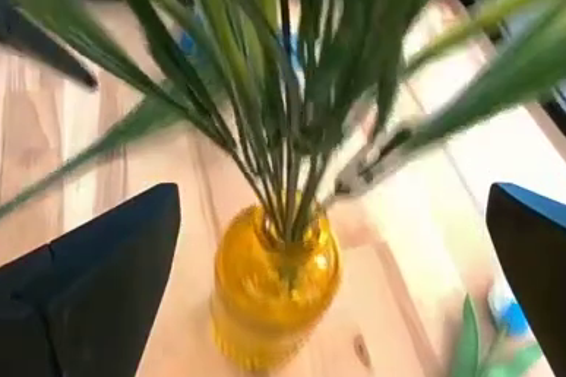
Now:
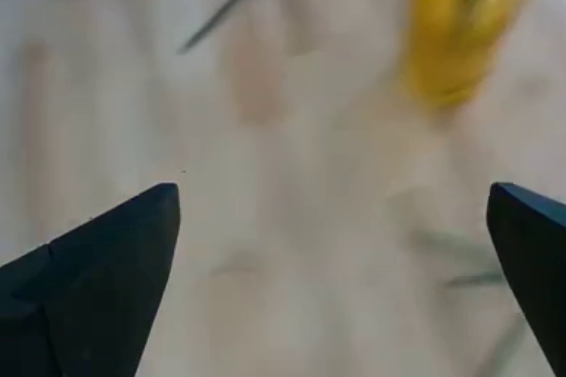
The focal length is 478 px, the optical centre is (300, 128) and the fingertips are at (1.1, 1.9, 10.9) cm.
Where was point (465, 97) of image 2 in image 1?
[280, 365]
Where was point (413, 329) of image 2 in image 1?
out of view
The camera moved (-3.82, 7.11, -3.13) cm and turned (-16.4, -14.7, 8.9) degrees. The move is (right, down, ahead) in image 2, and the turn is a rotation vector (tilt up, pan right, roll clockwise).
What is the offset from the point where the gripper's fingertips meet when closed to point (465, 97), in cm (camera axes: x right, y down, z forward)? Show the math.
Same point in image 1: (280, 365)
Lens distortion: small
Corrected for the turn = (280, 365) rotated by (16.4, 14.7, -8.9) degrees = (426, 207)
Parallax in y = 207 − 97 = 110 px
Pixels from centre = 207 − 128 = 79 px
Depth = (focal length × move down − pixels from centre × move ahead) / parallax = (478 × 7.11 − 79 × (-3.13)) / 110 = (3398.58 − (-247.27)) / 110 = 3645.85 / 110 = 33.1 cm
Right of the camera = (x − centre x) × depth / focal length = (465 − 300) × 33.1 / 478 = 11.4 cm
Down from the camera = (y − centre y) × depth / focal length = (97 − 128) × 33.1 / 478 = -2.1 cm
Offset = (right, down, depth) − fingertips = (11.4, -2.1, 33.1) − (1.1, 1.9, 10.9) = (10.3, -4.0, 22.2) cm
Would the fingertips close on that exact spot? no
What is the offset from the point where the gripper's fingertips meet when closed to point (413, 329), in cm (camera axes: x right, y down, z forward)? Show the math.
Same point in image 1: out of view, so can't triangulate
Depth by eye ≈ 28.2 cm
Right of the camera = (x − centre x) × depth / focal length = (413 − 300) × 28.2 / 478 = 6.7 cm
Down from the camera = (y − centre y) × depth / focal length = (329 − 128) × 28.2 / 478 = 11.9 cm
Offset = (right, down, depth) − fingertips = (6.7, 11.9, 28.2) − (1.1, 1.9, 10.9) = (5.6, 10.0, 17.3) cm
Would the fingertips close on that exact spot? no
